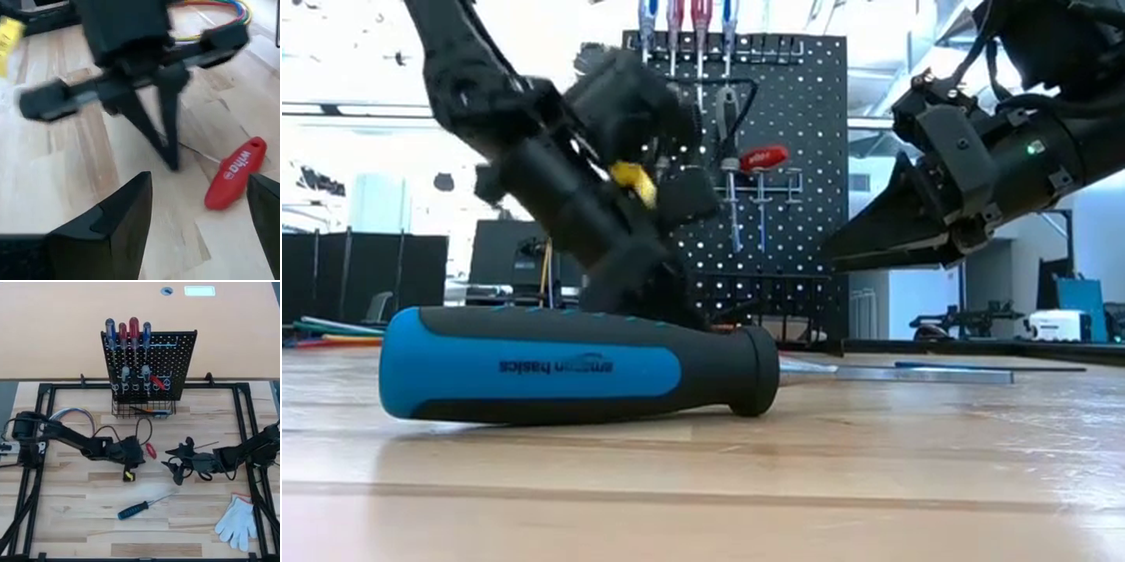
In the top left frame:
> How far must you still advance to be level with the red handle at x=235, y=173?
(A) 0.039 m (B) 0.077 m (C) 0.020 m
(B)
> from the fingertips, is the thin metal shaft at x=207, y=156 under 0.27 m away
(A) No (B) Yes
(B)
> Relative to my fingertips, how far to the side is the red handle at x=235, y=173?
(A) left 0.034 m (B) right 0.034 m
(B)
